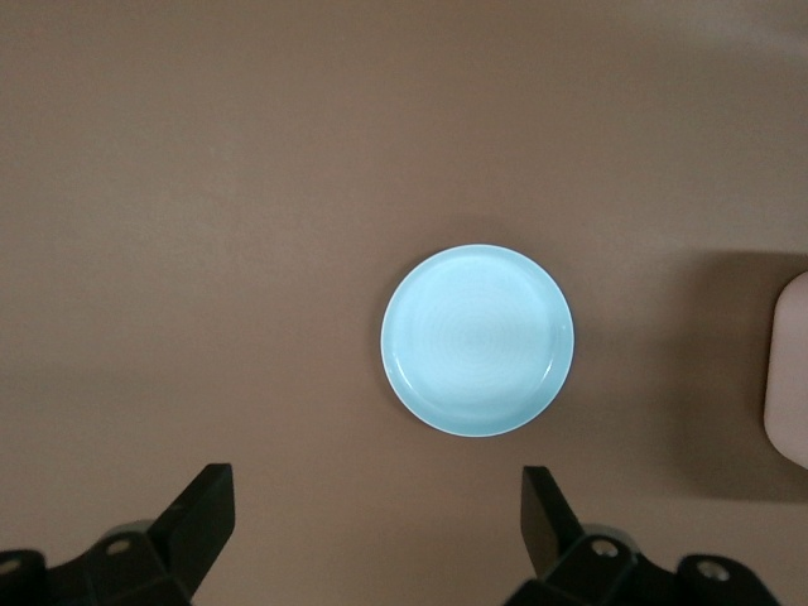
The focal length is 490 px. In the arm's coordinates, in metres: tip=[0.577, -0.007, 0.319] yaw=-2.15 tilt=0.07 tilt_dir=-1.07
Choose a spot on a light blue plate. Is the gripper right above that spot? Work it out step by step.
Light blue plate: at (477, 340)
Going straight down, the gripper lands at: (387, 365)
Error right in the picture ≈ 0.090 m
Error up in the picture ≈ 0.022 m
Picture right, in the arm's axes = (cos(yaw), sin(yaw)) = (cos(-2.15), sin(-2.15)) = (-0.547, -0.837)
Picture up, in the arm's axes = (-sin(yaw), cos(yaw)) = (0.837, -0.547)
Move = error right · picture right + error up · picture up = 0.090 · (-0.547, -0.837) + 0.022 · (0.837, -0.547) = (-0.031, -0.087) m
Target = tip + move = (0.577, -0.007) + (-0.031, -0.087) = (0.546, -0.094) m
Length of the move = √((-0.031)² + (-0.087)²) = 0.092 m
Lined up (within 0.02 m)? 0.092 ≥ 0.02, so no
